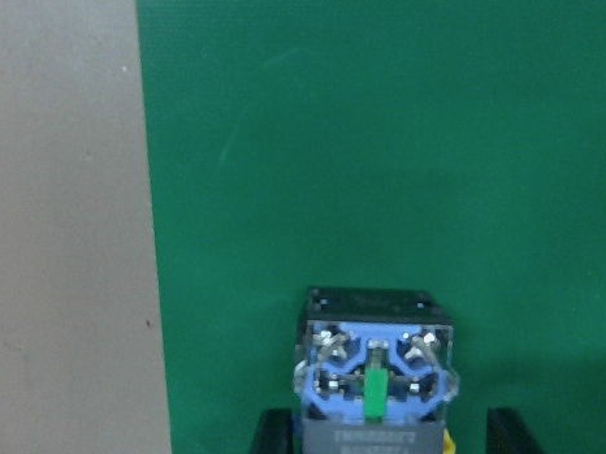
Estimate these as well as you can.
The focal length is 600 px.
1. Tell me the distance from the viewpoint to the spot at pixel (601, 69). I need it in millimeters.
~139mm
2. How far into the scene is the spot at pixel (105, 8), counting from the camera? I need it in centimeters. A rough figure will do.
~22cm
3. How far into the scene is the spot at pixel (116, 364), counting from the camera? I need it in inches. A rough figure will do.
~10in
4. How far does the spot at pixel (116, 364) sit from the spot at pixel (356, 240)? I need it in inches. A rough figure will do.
~5in
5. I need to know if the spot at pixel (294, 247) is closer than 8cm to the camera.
no
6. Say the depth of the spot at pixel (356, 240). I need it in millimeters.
~151mm
